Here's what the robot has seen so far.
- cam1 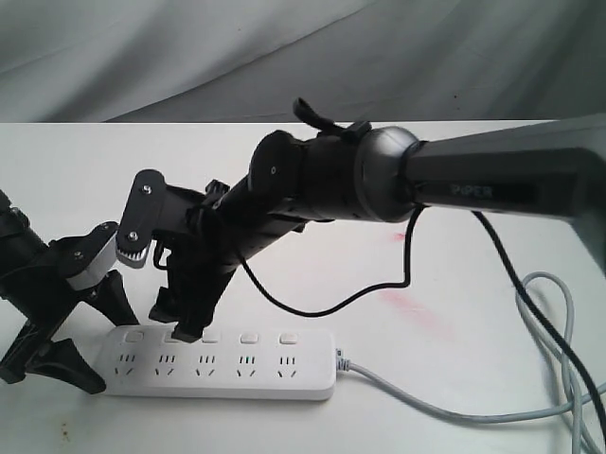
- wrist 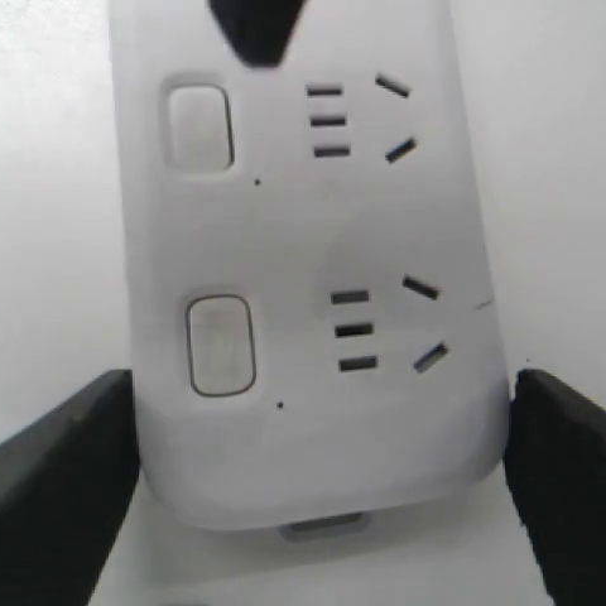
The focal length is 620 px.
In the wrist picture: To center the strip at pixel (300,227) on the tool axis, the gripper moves 0.6 cm to the left and 3.9 cm up.
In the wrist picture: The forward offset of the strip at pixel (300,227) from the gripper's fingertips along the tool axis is 1.3 cm.
